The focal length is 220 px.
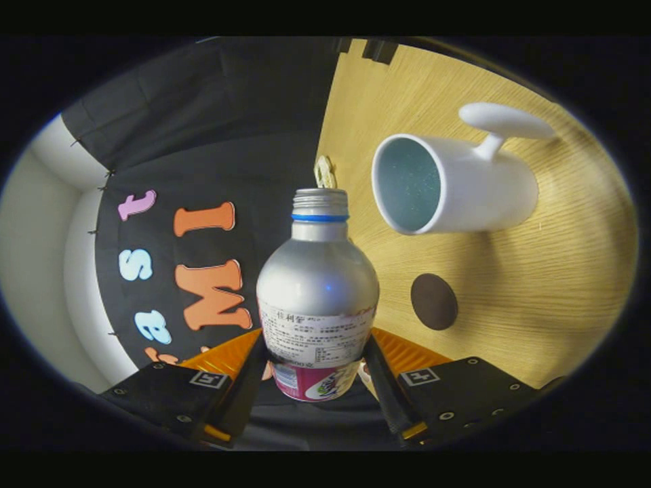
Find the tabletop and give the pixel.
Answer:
[546,298]

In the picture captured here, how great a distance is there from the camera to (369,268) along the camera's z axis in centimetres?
10.5

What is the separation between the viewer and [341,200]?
0.099m

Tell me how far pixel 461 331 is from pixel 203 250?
0.707 metres

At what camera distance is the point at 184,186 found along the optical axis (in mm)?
629

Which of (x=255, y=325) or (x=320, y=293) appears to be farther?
(x=255, y=325)

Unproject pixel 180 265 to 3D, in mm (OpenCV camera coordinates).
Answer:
(-474, 77, 616)

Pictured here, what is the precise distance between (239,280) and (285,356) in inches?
24.26

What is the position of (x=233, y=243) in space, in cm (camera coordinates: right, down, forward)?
(-29.0, -0.3, 66.1)

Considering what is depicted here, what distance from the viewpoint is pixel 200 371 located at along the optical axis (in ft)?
0.218

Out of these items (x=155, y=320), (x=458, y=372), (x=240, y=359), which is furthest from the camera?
(x=155, y=320)

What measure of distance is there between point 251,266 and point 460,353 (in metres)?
0.630

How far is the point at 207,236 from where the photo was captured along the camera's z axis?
64.3 cm

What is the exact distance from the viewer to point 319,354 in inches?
3.75

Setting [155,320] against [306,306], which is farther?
[155,320]

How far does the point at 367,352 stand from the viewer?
113mm

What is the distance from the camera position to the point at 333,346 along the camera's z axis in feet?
0.313

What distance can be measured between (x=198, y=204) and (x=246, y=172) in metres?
0.201

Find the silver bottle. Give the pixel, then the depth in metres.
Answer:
(317, 298), 0.088 metres
